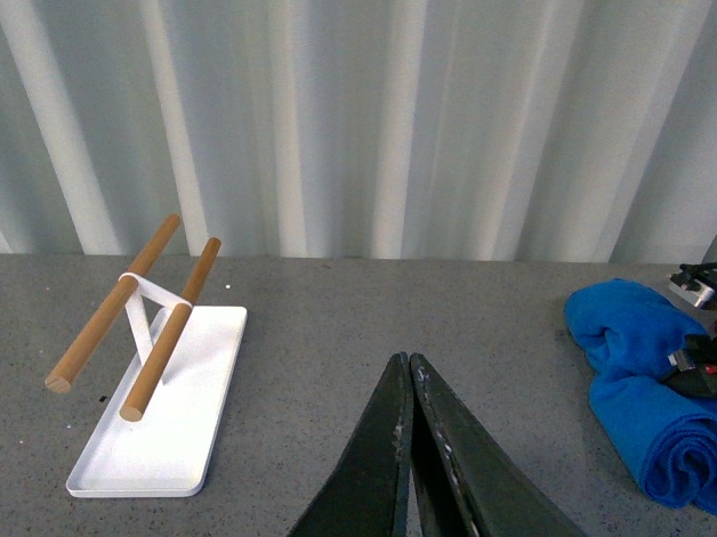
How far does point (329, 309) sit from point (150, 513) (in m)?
0.301

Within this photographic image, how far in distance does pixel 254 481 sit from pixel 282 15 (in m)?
0.481

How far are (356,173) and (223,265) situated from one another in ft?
0.780

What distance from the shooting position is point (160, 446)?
39.6cm

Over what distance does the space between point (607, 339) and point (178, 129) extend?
0.556 m

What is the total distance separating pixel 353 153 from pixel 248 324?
269 millimetres

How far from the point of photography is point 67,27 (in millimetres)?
518

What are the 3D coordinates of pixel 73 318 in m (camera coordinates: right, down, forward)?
(-0.346, 0.061, 0.549)

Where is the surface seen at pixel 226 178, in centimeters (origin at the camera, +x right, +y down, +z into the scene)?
(-18.3, -12.5, 63.5)

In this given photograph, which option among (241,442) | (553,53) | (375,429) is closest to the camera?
(375,429)

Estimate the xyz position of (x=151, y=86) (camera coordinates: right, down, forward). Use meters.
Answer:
(-0.256, -0.226, 0.564)

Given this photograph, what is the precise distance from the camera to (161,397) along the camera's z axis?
44.4cm

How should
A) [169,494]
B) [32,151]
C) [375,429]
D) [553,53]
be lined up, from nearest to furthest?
[375,429] < [169,494] < [553,53] < [32,151]

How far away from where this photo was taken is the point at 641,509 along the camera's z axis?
36.9 centimetres

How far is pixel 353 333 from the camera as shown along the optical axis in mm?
544

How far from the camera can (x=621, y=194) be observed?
0.644 m

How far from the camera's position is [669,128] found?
0.617 m

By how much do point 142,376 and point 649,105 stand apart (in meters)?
0.645

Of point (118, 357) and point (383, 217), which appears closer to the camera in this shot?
point (118, 357)

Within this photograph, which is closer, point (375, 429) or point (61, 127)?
point (375, 429)

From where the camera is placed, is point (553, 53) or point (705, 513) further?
point (553, 53)

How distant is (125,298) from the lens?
14.45 inches

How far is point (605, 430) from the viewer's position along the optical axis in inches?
16.75
